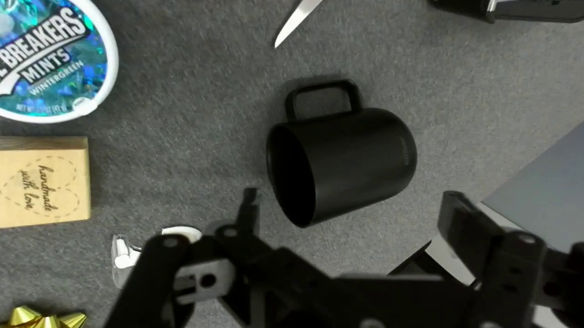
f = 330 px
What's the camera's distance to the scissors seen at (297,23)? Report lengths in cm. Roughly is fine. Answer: It's roughly 25 cm from the lens.
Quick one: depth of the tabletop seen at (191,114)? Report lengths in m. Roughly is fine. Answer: 0.25 m, roughly.
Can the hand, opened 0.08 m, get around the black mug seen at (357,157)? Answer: No
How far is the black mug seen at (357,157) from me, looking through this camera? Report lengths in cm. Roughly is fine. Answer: Around 24 cm.
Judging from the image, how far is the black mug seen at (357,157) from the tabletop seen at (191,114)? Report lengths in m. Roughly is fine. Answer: It's about 0.13 m.
